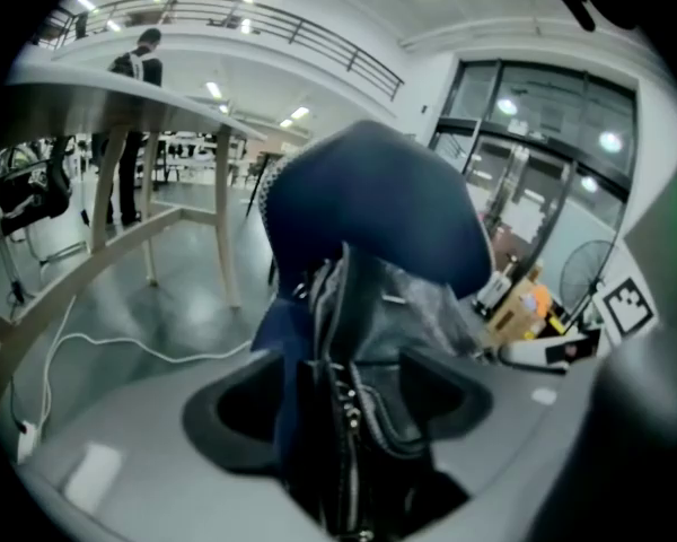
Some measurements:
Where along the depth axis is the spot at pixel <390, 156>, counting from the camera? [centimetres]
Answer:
Around 26.0 cm.
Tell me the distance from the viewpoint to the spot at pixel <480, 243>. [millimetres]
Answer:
Somewhere near 293 mm.
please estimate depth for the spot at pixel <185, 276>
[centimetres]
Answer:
About 77.7 cm.
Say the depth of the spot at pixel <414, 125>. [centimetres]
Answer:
Roughly 261.4 cm from the viewpoint.
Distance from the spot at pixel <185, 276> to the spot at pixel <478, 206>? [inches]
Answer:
About 138.4 in apart.
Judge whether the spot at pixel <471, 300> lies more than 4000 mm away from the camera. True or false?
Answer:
false
